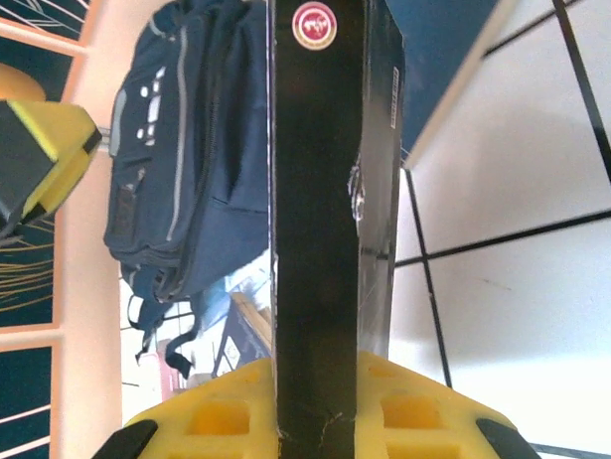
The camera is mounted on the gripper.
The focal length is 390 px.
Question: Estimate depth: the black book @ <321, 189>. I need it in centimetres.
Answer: Approximately 5.9 cm.

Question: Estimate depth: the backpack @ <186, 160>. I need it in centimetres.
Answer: Approximately 36.5 cm.

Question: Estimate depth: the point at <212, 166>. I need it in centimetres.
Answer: Approximately 30.0 cm.

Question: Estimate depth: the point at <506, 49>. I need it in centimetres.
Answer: Approximately 20.5 cm.

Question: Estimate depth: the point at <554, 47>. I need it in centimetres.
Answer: Approximately 18.7 cm.

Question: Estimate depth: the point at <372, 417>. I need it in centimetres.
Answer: Approximately 6.2 cm.

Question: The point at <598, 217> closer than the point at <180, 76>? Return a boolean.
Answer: true

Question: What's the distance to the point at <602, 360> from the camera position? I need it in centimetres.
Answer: Roughly 16.6 cm.

